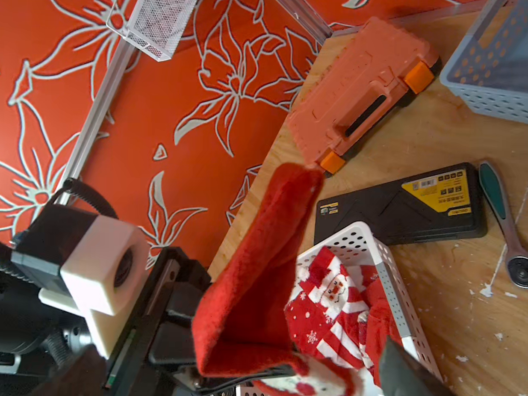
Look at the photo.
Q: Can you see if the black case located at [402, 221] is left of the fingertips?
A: No.
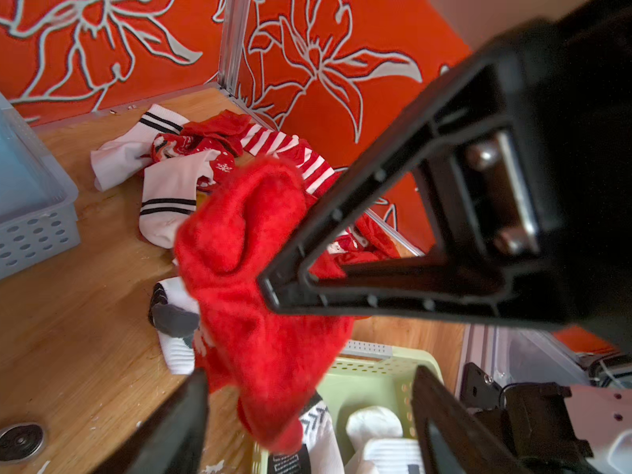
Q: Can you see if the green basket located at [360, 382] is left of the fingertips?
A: No.
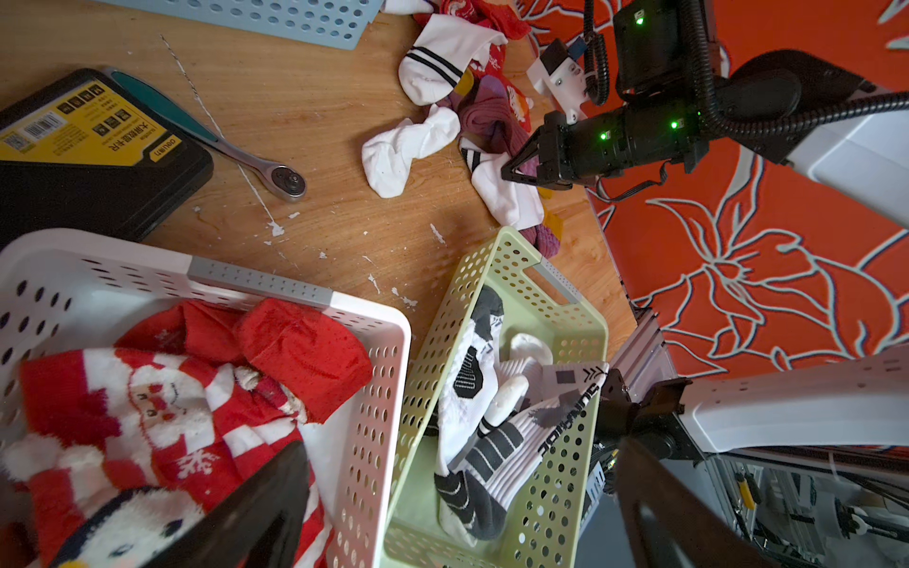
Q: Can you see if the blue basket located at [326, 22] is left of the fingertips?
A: Yes.
